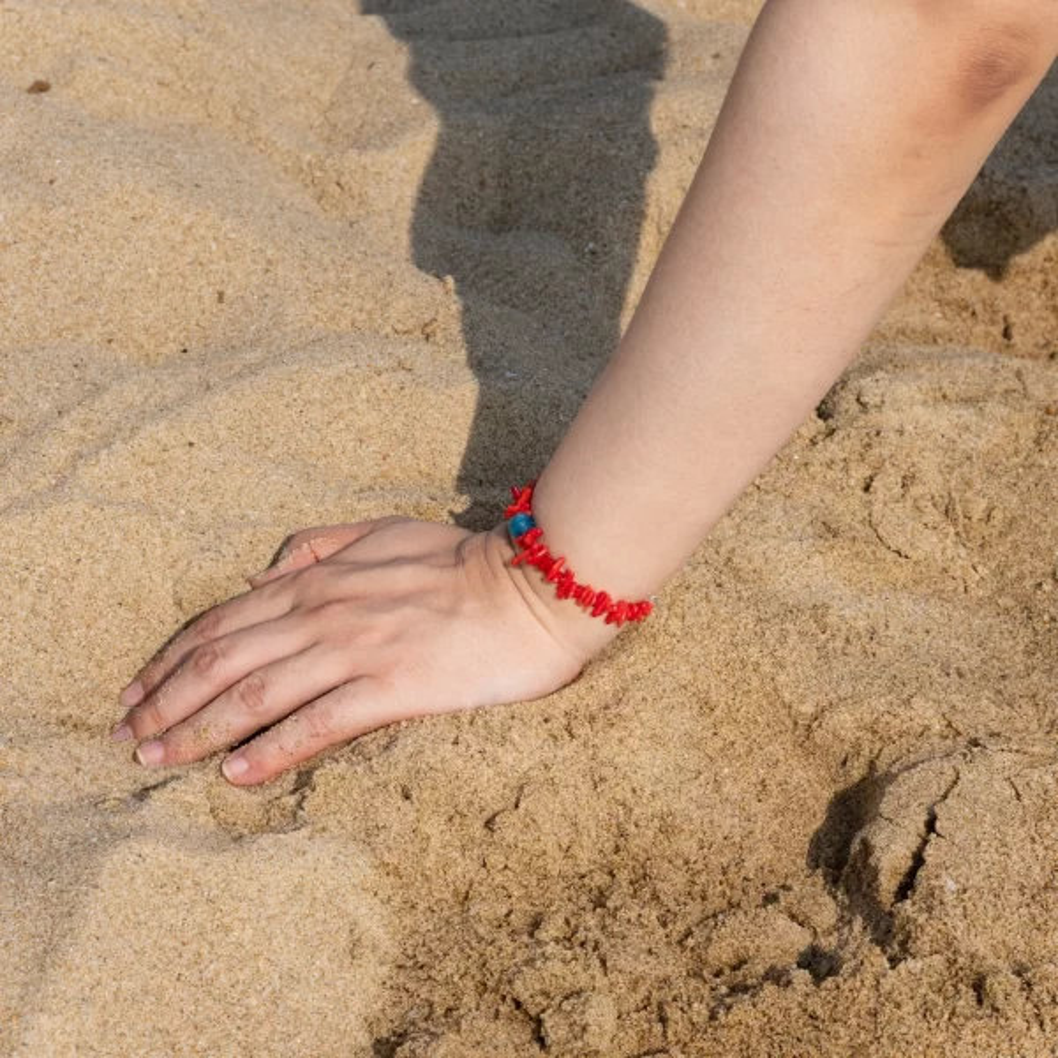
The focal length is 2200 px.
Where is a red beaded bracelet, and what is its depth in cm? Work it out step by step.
Location: (559, 566)
Opposite edges: (505, 512), (623, 623)
Span in pixels = sqrt((623 - 505)^2 + (623 - 512)^2) = 162 px
Actual span: about 5.4 cm
Distance from the camera = focal length * actual span / span in pixels = 2200 * 5.4 / 162 = 73.3 cm
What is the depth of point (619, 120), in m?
1.05
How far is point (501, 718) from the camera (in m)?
0.74
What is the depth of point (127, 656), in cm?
78.2
